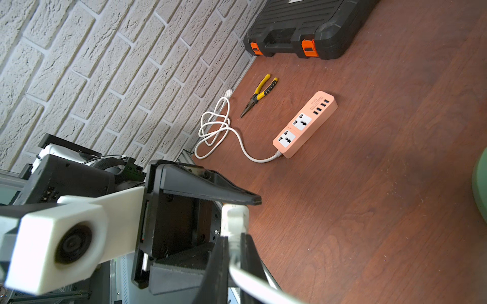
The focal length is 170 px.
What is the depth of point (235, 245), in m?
0.08
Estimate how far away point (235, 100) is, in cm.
64.9
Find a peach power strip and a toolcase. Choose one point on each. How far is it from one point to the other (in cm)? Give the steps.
Peach power strip: at (318, 109), depth ~ 38.8 cm
Toolcase: at (305, 27), depth ~ 43.9 cm
Offset across the image ~ 20.7 cm
Depth offset = 43.9 - 38.8 = 5.1 cm
Straight-line distance = sqrt(offset across the image**2 + depth offset**2) = sqrt(20.7**2 + 5.1**2) = 21.3 cm
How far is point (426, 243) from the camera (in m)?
0.23
